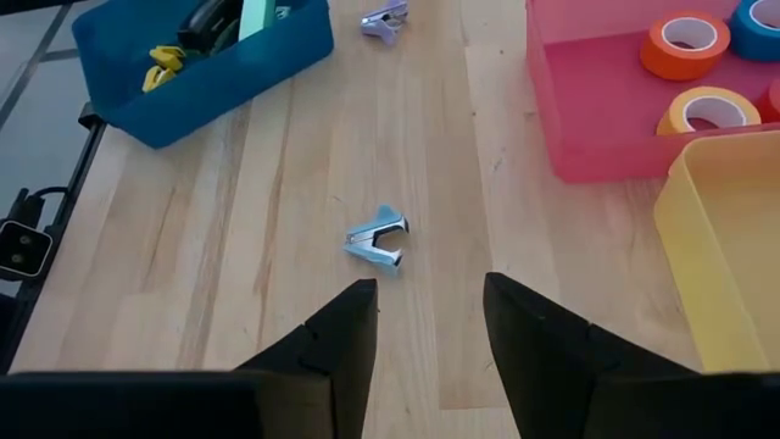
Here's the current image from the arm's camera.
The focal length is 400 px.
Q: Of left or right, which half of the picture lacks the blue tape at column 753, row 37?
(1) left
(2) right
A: 1
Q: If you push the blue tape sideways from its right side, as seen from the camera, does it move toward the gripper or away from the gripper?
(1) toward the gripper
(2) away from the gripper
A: 1
